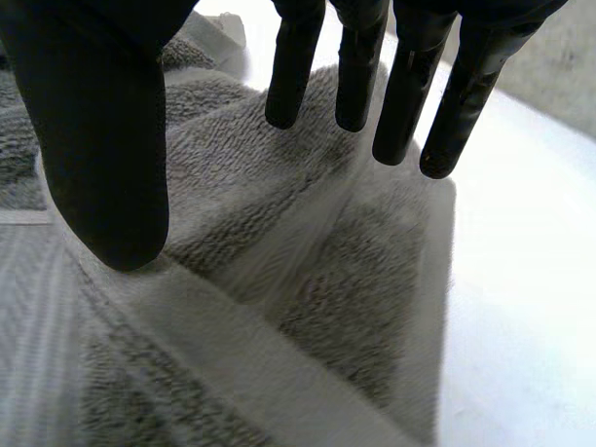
Operator: Between the spot at pixel [534, 58] and the spot at pixel [564, 202], what's the distance? In meters, please.
Robot: 0.24
Operator: Is the spot at pixel [564, 202] at less than 0.19 metres from the camera? (yes/no)
Robot: No
Operator: How much further from the camera does the spot at pixel [534, 58] appear to be than the spot at pixel [547, 204]? In meters, please.
Robot: 0.13
Operator: Please tell me the depth of the spot at pixel [578, 195] as seen from the camera. In meters, please.
Robot: 0.44
